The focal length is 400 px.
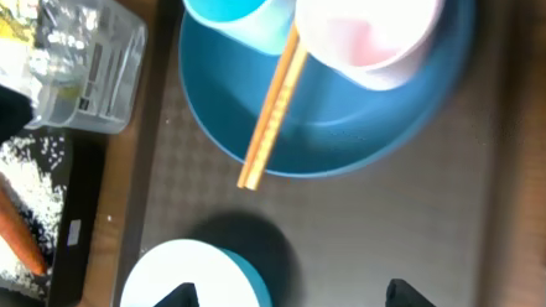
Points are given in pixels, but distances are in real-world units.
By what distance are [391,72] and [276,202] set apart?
0.138m

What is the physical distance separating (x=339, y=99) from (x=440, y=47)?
0.079 metres

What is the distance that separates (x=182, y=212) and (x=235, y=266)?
9.5cm

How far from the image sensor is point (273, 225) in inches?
12.37

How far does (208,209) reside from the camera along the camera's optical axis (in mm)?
338

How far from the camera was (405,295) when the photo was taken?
8.1cm

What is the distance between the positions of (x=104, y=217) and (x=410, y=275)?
0.921 feet

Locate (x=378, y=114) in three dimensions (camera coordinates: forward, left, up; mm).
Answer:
(286, -75, 28)

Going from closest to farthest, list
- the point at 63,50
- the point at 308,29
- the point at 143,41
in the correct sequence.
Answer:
the point at 308,29 < the point at 63,50 < the point at 143,41

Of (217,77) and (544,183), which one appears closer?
(544,183)

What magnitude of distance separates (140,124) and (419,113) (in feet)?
0.821

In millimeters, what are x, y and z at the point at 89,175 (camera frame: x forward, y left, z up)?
(376, 170, -20)

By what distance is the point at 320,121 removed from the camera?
307 mm

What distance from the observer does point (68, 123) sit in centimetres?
32.7

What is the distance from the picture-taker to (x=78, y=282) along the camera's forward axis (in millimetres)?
379

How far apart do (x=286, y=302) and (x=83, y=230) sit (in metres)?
0.206

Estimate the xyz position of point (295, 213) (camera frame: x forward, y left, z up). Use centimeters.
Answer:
(30.8, -1.7, -4.6)

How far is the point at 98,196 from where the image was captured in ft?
1.274

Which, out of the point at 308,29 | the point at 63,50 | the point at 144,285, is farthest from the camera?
the point at 63,50

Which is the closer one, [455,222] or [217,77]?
[455,222]

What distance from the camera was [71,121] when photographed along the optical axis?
0.329 metres

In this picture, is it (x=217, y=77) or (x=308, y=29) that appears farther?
(x=217, y=77)

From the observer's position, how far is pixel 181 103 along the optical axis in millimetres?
362
